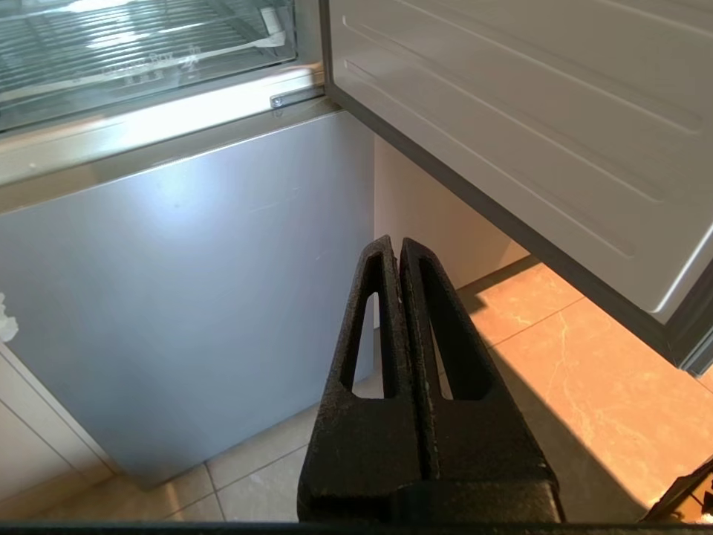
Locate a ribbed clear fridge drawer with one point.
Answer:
[95,59]

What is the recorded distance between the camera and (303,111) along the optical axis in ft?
2.37

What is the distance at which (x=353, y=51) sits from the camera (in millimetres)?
602

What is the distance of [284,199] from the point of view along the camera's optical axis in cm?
76.7

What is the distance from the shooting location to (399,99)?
1.829 feet

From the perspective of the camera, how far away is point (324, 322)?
1021 millimetres

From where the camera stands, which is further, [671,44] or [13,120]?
[13,120]

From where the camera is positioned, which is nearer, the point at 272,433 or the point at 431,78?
the point at 431,78

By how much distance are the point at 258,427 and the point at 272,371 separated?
0.671 ft

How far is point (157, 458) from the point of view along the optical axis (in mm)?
1030

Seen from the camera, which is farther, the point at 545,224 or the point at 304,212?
the point at 304,212

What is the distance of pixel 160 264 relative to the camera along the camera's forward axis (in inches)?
28.46

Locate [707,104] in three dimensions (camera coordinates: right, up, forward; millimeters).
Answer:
(204, 95, 278)

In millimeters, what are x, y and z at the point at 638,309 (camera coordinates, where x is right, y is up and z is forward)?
(224, -34, 380)

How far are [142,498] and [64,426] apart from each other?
0.958ft

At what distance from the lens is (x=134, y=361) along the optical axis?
32.20 inches

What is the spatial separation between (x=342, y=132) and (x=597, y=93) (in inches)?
18.27

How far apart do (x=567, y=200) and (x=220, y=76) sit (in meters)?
0.52
